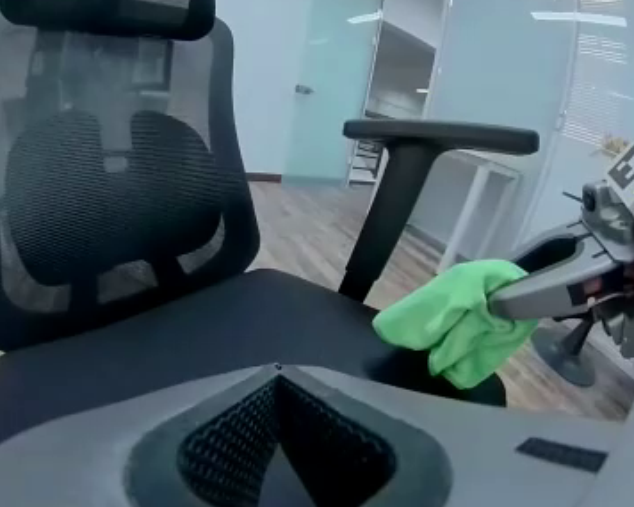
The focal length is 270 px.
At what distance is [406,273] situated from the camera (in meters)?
1.763

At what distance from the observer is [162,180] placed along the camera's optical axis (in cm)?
35.1

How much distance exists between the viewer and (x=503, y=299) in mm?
195

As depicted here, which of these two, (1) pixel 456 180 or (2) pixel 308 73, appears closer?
(1) pixel 456 180

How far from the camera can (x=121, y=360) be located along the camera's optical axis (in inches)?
9.72

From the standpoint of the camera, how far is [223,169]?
0.428 meters

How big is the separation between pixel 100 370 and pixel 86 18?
537 mm

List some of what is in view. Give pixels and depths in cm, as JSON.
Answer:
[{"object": "black chair", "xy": [111, 178], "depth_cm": 29.1}]

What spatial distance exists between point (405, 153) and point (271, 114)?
273.2 cm

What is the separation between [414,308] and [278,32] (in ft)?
10.092

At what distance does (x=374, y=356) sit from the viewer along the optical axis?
306mm

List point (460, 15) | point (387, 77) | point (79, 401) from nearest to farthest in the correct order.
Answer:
1. point (79, 401)
2. point (460, 15)
3. point (387, 77)

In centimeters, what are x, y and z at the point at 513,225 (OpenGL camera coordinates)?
(147.3, 19.2, -181.1)

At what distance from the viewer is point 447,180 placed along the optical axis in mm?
2214

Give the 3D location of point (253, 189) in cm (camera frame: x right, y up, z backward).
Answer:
(-65.6, 67.4, -270.2)

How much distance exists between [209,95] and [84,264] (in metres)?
0.349

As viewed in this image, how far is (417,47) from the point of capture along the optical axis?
2.992 meters
